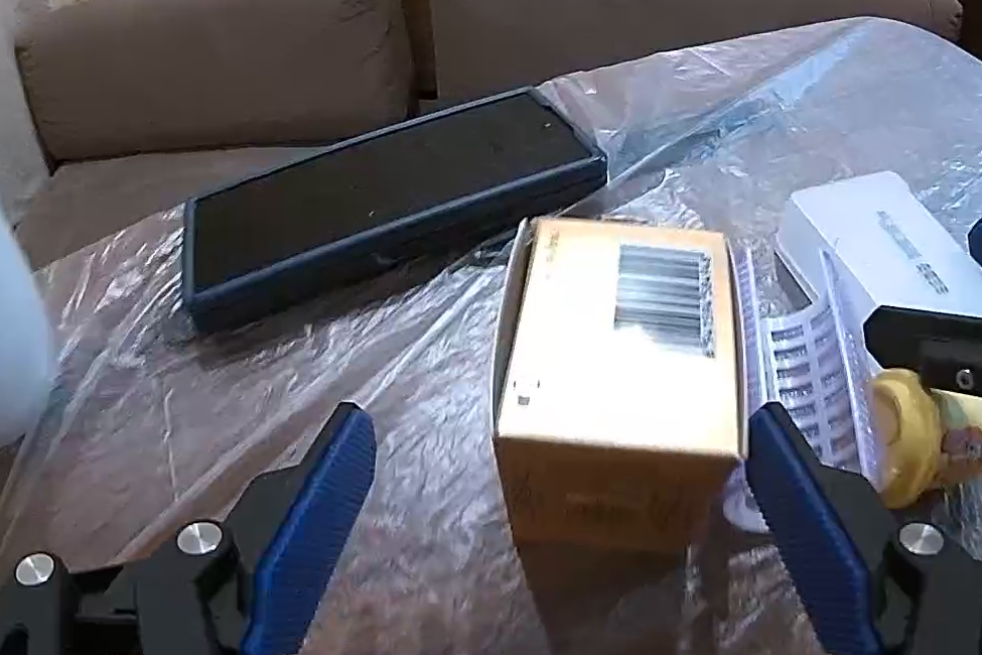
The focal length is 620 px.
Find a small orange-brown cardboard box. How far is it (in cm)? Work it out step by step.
Location: (616, 371)
Edge pixels: (494, 383), (743, 390)
Size in pixels = √((743 - 494)² + (390 - 383)²) = 249 px
Real size ≈ 4.6 cm
Distance = focal length × real size / size in pixels = 620 × 4.6 / 249 = 11.5 cm
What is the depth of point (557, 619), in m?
0.128
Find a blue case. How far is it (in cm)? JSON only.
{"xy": [381, 202], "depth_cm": 20.2}
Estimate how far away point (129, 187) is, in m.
1.002
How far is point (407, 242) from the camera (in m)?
0.198
